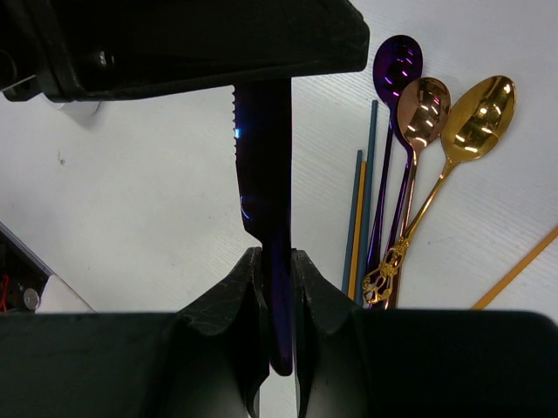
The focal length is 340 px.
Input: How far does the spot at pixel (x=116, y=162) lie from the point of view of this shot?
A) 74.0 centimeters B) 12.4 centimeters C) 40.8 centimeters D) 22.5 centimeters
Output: C
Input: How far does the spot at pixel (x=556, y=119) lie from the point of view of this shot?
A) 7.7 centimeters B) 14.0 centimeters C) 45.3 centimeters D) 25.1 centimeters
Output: D
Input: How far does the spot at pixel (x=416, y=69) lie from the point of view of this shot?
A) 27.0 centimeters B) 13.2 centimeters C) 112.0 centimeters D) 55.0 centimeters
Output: A
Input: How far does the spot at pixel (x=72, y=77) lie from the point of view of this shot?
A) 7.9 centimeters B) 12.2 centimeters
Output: A
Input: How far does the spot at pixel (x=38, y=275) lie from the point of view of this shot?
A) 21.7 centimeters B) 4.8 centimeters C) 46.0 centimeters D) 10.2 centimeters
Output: C
